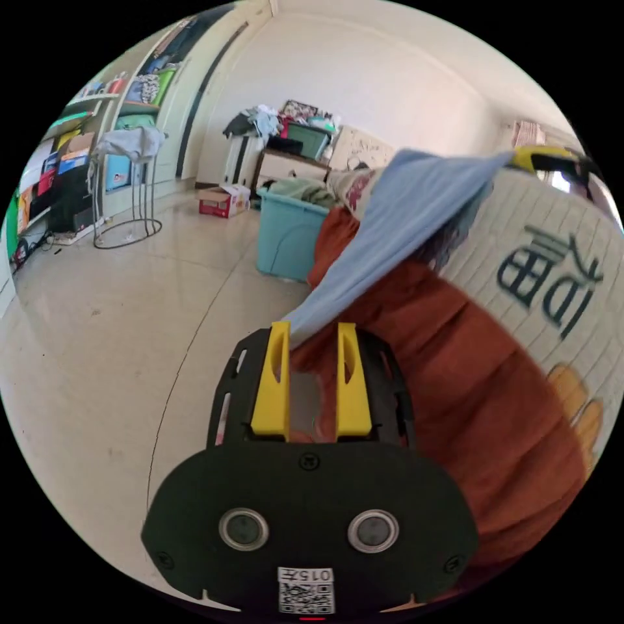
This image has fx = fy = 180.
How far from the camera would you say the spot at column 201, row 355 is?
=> 39.1 centimetres
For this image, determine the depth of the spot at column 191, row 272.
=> 59.7 centimetres
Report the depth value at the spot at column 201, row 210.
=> 107.4 centimetres
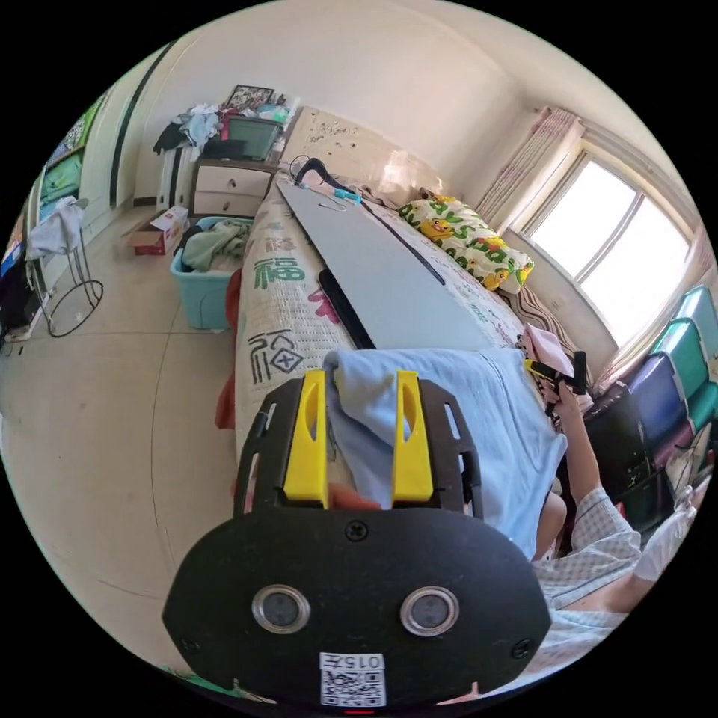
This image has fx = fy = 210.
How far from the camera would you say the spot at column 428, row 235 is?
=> 153.5 centimetres
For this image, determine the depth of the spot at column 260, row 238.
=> 49.3 centimetres
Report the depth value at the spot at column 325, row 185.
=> 126.4 centimetres
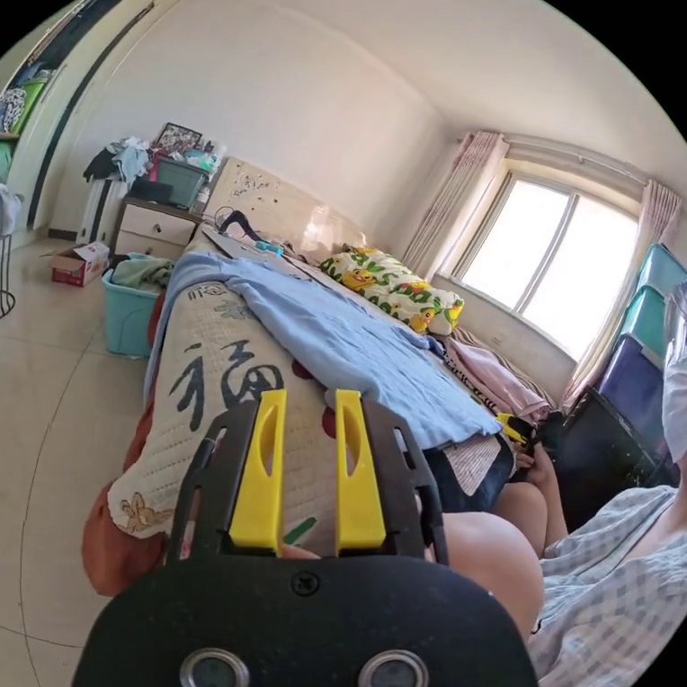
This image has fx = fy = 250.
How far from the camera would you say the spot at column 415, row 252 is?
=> 296.3 centimetres
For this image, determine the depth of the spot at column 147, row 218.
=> 145.3 centimetres
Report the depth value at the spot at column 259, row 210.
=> 238.9 centimetres
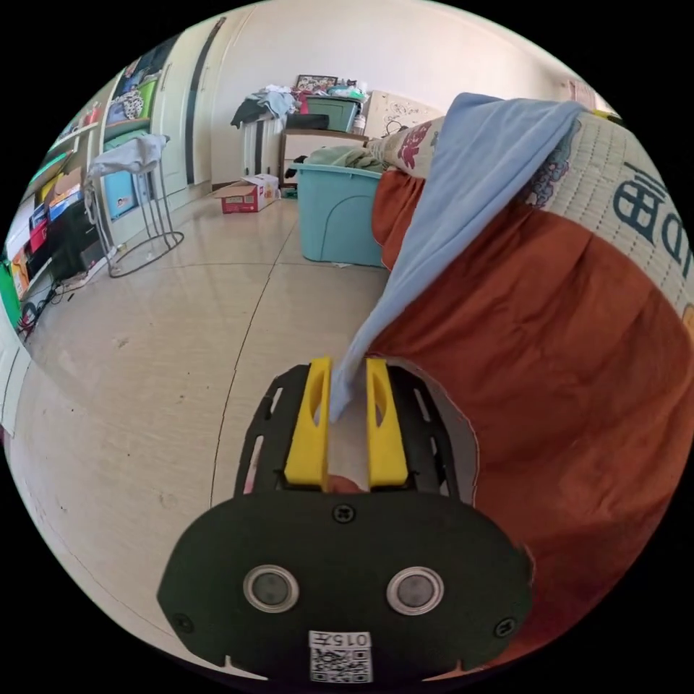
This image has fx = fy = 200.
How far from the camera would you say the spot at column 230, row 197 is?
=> 90.0 centimetres
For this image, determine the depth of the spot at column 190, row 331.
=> 40.9 centimetres
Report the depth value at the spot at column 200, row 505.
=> 21.1 centimetres
